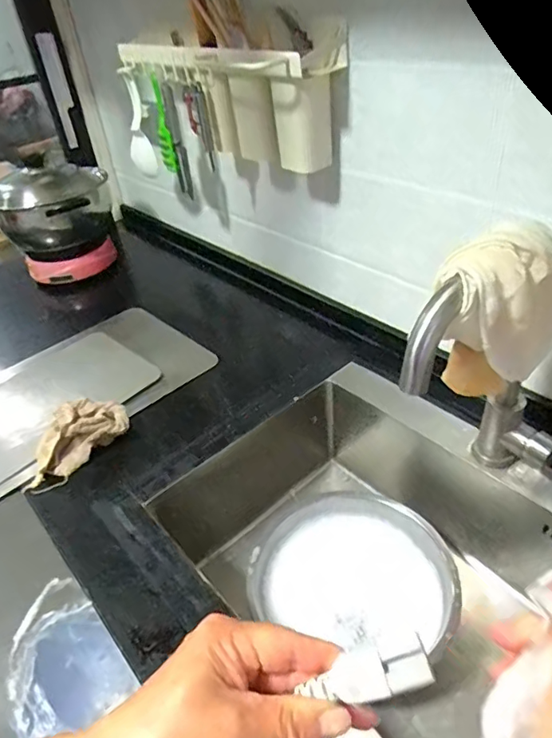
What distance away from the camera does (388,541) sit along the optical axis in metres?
0.73

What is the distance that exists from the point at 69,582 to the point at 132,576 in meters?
0.09

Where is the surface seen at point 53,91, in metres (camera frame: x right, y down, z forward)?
(-0.549, -0.682, 1.270)

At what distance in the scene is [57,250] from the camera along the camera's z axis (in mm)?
1170

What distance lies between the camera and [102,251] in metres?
1.14

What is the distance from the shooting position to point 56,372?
35.58 inches

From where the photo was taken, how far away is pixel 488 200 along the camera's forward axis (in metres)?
0.59

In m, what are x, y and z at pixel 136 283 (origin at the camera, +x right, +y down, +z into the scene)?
(-0.315, -0.192, 1.168)

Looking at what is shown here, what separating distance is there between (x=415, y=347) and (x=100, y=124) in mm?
1215

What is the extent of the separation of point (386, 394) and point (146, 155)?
65.0 centimetres

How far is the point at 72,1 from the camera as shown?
1057 mm

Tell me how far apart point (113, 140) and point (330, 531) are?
3.661 feet

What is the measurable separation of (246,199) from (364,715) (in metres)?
0.91

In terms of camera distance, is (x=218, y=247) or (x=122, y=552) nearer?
(x=122, y=552)

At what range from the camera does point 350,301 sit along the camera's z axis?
3.329 ft

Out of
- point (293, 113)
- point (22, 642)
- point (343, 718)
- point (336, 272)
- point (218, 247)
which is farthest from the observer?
point (218, 247)

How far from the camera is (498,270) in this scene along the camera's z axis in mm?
405

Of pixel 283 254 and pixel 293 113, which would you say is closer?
pixel 293 113

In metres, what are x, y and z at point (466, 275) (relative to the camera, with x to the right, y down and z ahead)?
(0.149, -0.073, 0.405)

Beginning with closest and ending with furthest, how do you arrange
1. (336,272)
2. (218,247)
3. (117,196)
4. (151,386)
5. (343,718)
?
(343,718) → (151,386) → (336,272) → (218,247) → (117,196)

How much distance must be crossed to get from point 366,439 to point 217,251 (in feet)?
1.72

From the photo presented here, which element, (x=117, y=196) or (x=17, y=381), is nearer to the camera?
(x=17, y=381)

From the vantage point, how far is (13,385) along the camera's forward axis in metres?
0.89
